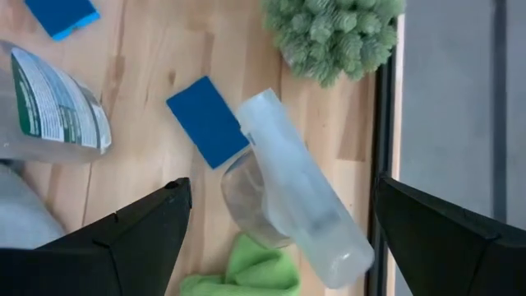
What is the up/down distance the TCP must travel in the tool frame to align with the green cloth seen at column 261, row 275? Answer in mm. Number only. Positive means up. -184
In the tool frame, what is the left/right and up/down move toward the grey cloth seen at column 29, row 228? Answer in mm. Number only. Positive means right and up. (-274, -138)
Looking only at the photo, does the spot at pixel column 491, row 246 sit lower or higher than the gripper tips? Lower.
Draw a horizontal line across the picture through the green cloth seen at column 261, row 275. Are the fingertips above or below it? Above.
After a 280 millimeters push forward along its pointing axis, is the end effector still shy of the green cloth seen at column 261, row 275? No.
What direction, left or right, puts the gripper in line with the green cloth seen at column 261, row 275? left
